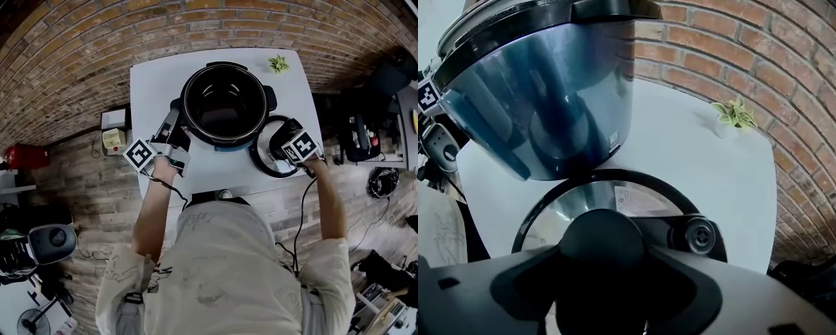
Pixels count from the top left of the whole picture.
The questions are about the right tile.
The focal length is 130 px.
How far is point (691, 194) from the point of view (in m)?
0.184

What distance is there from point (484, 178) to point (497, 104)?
0.250 meters

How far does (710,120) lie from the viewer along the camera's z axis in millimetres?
292

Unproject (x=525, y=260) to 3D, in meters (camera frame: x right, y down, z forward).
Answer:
(-0.060, 0.056, 0.054)

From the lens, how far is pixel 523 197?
6.62 inches

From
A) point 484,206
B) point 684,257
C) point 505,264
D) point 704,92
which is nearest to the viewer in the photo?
point 505,264

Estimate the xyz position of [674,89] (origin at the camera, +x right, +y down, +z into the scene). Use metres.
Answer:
(0.152, -0.238, 0.381)

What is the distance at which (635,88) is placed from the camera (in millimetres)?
365

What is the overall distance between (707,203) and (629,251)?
0.482ft

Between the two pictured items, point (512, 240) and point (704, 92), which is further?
point (704, 92)

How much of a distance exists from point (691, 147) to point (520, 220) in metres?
0.310

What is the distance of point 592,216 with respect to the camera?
92 mm

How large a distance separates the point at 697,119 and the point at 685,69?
16.5 centimetres

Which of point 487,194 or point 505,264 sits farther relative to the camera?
point 487,194

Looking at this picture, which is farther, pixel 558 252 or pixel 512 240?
pixel 512 240

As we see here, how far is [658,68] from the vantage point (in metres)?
0.358

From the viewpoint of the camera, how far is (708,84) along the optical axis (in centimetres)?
31.8

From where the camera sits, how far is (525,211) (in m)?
0.156

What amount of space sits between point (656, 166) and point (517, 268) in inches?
8.00

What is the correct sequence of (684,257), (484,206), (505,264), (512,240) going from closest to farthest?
(505,264)
(684,257)
(512,240)
(484,206)

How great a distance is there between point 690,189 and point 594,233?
0.511 ft

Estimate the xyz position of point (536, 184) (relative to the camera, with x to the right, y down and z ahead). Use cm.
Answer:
(-14.5, 2.6, 18.3)

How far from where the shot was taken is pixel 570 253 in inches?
3.04
